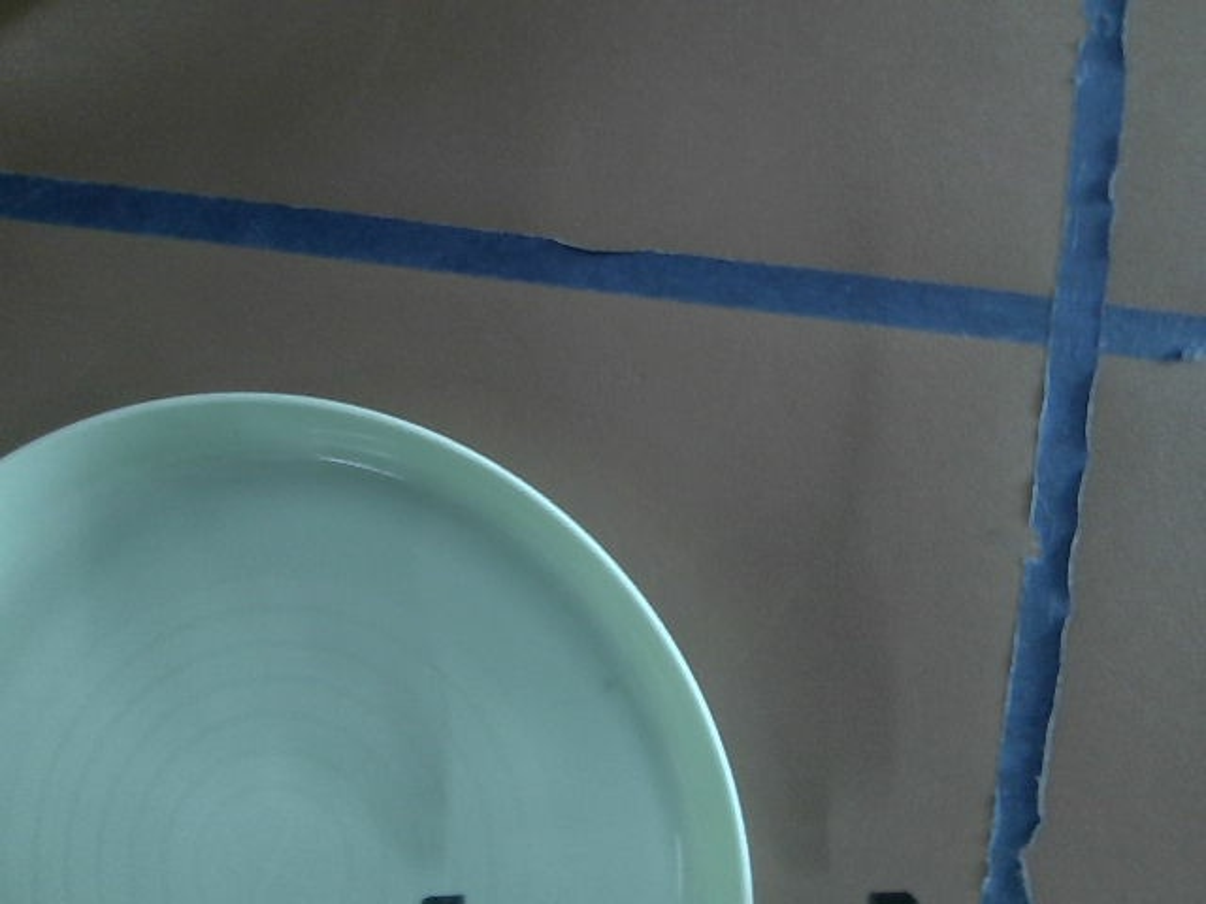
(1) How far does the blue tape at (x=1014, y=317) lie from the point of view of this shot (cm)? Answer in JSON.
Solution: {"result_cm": 17.4}
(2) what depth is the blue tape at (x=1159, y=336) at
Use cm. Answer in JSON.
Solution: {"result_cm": 17.2}
